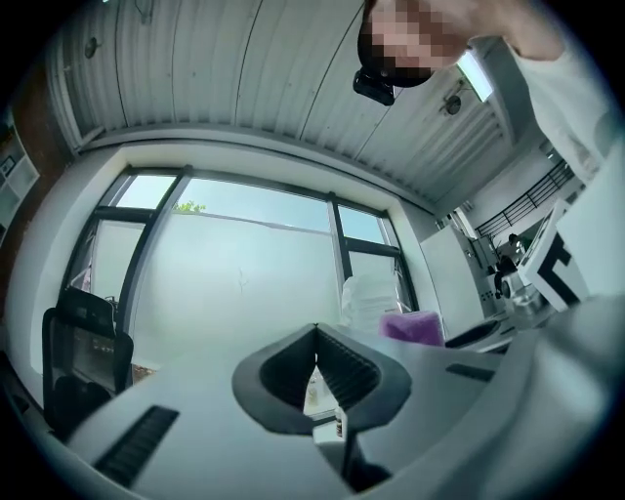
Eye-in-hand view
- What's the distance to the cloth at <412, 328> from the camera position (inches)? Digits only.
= 4.7
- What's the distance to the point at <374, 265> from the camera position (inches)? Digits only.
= 59.6
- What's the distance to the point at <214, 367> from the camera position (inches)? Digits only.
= 26.4
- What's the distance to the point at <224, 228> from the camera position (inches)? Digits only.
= 44.2
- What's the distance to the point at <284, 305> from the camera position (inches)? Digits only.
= 40.2
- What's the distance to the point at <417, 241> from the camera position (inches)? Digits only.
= 57.4
